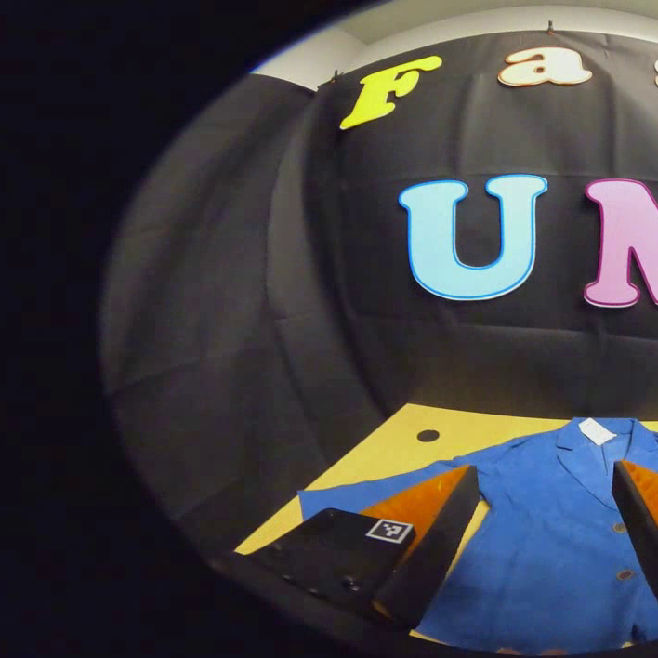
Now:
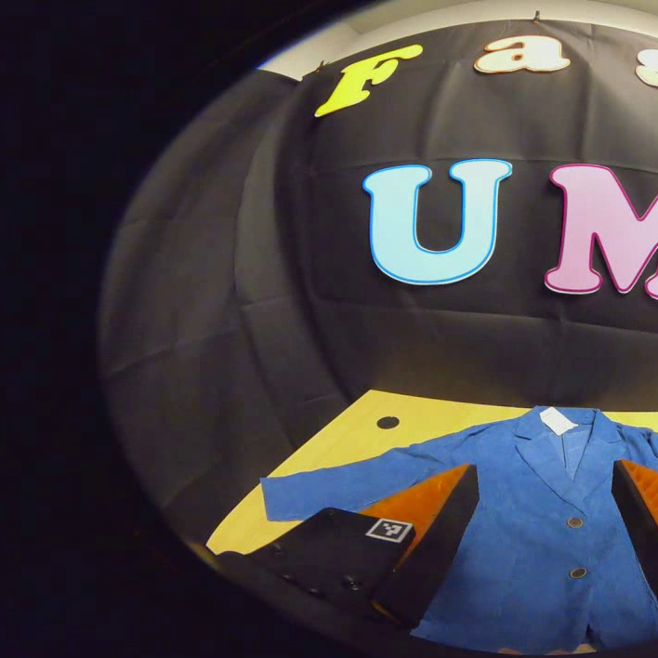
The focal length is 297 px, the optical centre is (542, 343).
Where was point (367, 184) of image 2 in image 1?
[403, 199]
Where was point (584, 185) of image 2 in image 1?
[619, 200]
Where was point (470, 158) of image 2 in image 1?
[506, 173]
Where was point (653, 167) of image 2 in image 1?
out of view
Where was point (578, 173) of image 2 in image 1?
[613, 188]
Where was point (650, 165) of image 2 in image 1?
out of view
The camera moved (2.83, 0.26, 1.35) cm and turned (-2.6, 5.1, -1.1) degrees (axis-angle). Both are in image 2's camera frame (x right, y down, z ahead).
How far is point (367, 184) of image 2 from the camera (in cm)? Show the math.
In image 1: (403, 199)
Lens distortion: too large to triangulate
Estimated depth ≈ 43.7 cm
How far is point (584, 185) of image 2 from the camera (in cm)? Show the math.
In image 1: (619, 200)
Lens distortion: too large to triangulate
Estimated depth ≈ 44.4 cm
